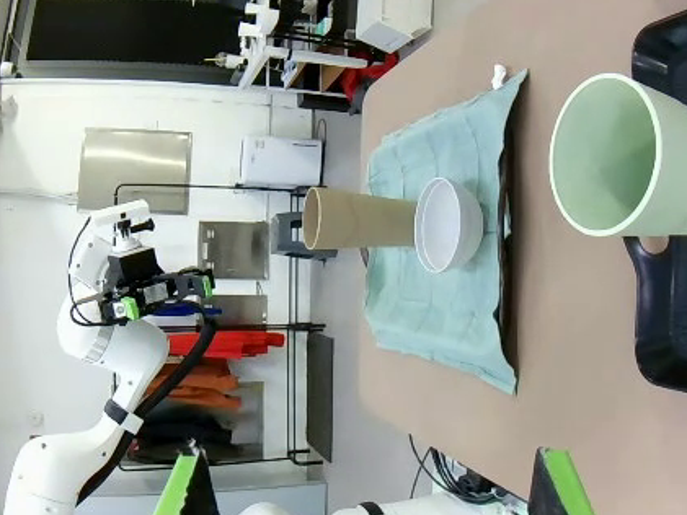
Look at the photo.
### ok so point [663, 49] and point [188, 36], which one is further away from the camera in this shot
Point [188, 36]

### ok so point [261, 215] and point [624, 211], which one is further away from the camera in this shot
Point [261, 215]

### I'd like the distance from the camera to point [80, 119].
3.89 meters

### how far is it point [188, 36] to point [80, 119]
1.02 meters

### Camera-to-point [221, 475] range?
4.00 meters

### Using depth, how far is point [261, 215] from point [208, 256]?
0.48 meters

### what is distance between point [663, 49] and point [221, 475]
4.15 meters

